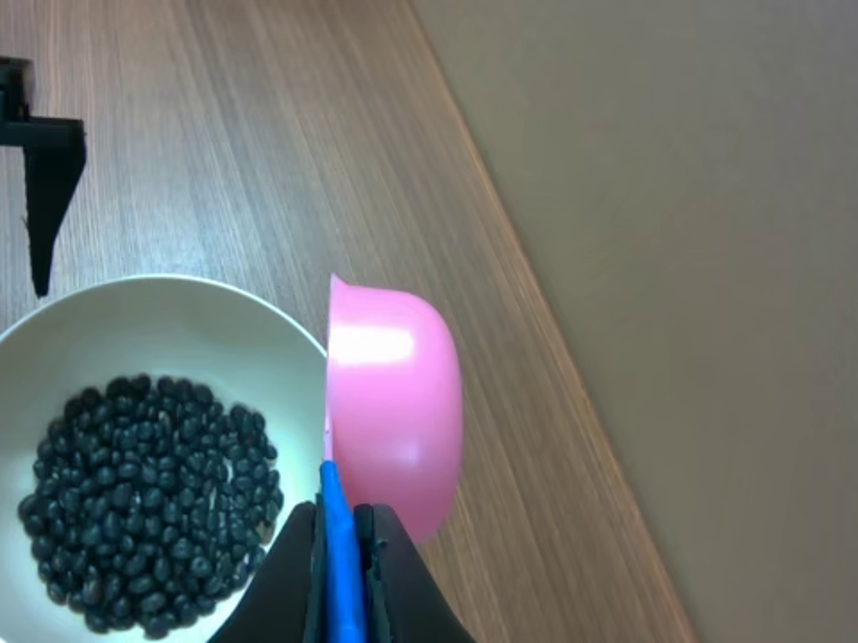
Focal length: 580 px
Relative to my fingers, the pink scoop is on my right.
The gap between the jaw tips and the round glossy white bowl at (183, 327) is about twenty-two centimetres.
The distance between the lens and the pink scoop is thirteen centimetres.
